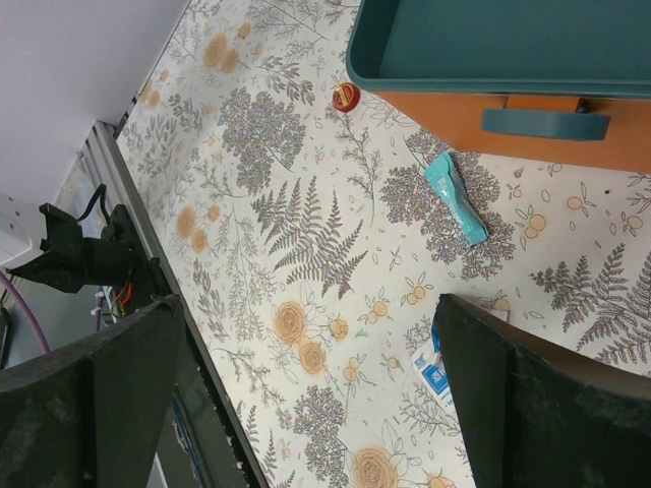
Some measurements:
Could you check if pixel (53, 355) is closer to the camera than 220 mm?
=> Yes
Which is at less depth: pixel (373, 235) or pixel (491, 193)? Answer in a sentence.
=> Between pixel (373, 235) and pixel (491, 193), the one more in the foreground is pixel (491, 193).
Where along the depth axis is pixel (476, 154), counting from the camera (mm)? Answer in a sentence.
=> The scene depth at pixel (476, 154) is 326 mm.
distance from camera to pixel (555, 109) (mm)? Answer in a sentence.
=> Measured from the camera, pixel (555, 109) is 178 mm away.
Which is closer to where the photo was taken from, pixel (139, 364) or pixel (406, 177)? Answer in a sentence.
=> Looking at pixel (139, 364) and pixel (406, 177), what sits nearer the lens is pixel (139, 364).
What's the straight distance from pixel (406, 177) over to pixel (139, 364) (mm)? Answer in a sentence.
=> Taking depth into account, pixel (406, 177) and pixel (139, 364) are 287 mm apart.
